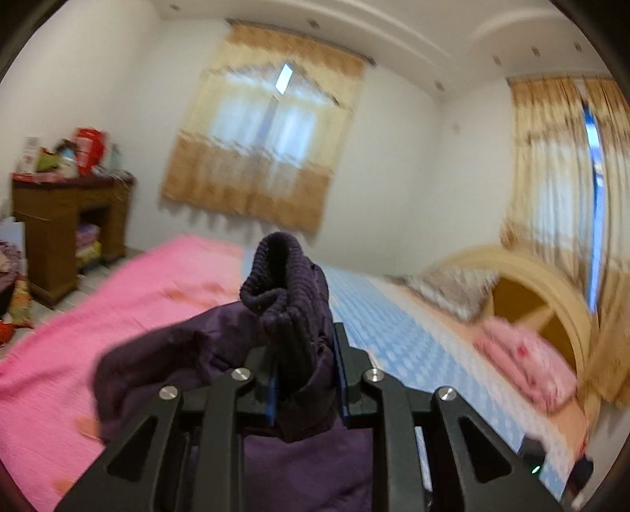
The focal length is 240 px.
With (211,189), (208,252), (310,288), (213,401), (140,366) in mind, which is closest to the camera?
(213,401)

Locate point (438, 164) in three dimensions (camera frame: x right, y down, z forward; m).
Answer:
(1.310, -1.043, 2.033)

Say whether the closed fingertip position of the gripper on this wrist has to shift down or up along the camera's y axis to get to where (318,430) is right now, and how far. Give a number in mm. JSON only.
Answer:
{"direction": "down", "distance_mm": 42}

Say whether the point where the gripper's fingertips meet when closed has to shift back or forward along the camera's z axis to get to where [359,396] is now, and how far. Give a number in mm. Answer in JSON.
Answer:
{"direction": "back", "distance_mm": 60}

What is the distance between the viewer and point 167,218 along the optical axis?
187.9cm

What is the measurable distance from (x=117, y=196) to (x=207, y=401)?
2.119 meters

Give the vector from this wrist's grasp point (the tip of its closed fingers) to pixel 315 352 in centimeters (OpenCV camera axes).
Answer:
(0.3, -0.2, -4.0)

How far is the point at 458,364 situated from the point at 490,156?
5.497 ft

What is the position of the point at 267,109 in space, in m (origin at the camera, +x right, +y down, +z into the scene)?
(-0.355, -1.378, 1.763)

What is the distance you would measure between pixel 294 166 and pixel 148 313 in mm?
1831

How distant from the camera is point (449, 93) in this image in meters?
1.723

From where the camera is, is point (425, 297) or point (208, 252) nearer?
point (208, 252)

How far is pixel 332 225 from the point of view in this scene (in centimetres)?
223.4

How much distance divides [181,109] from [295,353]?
237.4 centimetres

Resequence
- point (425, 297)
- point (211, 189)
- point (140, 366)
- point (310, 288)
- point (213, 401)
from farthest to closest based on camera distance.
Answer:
point (211, 189), point (425, 297), point (140, 366), point (310, 288), point (213, 401)

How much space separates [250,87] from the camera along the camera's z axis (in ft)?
5.451

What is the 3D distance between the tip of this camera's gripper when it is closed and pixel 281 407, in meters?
0.051

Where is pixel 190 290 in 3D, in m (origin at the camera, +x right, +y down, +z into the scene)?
(-0.316, 0.061, 0.599)

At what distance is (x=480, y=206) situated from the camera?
4.772 feet

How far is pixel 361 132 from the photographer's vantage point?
201.3 cm

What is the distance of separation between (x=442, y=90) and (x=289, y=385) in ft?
9.523

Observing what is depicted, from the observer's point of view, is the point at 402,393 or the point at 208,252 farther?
the point at 208,252

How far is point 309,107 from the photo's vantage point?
1.829 meters

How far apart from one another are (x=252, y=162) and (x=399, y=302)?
1588 mm

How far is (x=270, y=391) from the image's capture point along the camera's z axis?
72 mm

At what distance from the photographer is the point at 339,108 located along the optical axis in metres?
1.875
